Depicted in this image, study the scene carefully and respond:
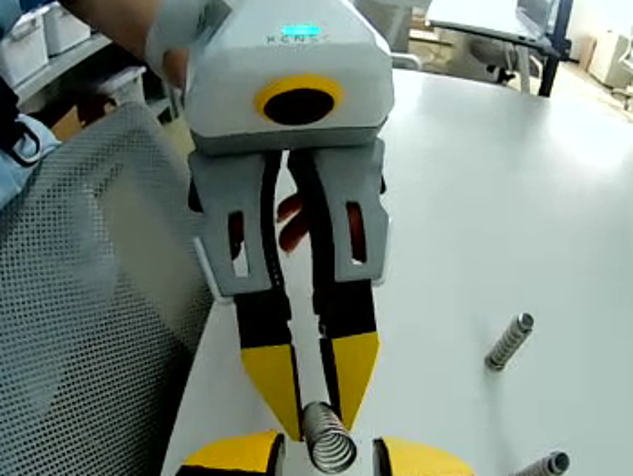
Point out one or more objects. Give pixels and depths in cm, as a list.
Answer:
- spring (330, 438): 12.9 cm

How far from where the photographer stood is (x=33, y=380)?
18.3cm

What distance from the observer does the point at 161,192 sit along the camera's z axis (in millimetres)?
309

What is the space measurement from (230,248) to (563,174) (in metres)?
0.489

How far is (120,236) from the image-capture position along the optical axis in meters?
0.280

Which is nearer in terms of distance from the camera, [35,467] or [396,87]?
[35,467]

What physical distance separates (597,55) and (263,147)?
187.17 inches

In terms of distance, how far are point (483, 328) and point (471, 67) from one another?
9.322 ft

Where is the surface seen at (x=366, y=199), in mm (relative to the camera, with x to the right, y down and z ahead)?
(22, -16, 165)

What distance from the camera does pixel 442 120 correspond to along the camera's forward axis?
539mm

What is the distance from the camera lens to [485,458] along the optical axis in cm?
20.7

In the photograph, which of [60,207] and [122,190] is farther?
[122,190]

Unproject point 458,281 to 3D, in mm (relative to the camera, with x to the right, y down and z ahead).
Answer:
(124, 37, 318)

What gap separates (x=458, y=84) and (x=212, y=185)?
0.657 m

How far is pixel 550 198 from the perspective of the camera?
41.1 centimetres

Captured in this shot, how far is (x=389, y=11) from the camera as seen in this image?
2043 millimetres

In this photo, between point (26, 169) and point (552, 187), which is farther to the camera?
point (552, 187)

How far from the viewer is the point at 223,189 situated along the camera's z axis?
0.514ft
